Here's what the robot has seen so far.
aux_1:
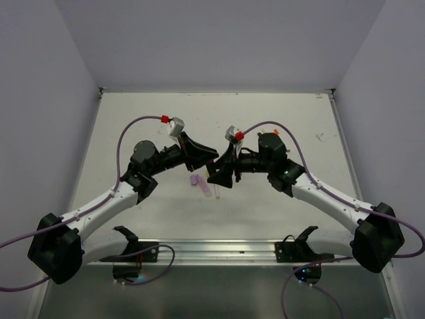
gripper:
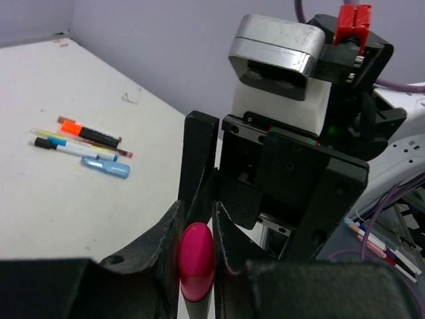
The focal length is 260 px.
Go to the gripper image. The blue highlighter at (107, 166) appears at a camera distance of 468 mm.
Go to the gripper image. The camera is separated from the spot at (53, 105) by 520 mm.
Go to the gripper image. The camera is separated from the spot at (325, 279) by 32 mm.
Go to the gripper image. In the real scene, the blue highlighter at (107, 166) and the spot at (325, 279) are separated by 484 mm, point to point.
